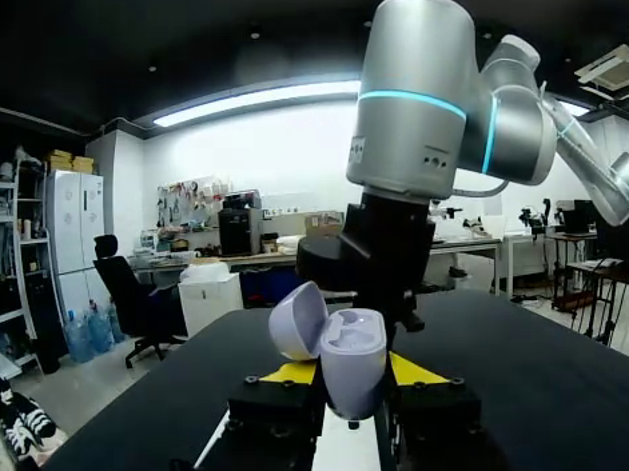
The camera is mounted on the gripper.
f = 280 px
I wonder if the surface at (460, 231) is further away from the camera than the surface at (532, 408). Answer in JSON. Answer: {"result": true}
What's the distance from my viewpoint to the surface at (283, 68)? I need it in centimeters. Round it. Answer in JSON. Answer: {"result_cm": 286}
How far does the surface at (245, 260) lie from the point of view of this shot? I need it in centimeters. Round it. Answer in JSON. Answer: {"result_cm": 266}
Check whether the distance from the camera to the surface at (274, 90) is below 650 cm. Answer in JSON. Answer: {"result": true}
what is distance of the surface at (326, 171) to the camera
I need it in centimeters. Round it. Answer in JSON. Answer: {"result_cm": 315}
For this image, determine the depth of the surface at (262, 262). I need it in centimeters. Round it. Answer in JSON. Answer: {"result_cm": 263}
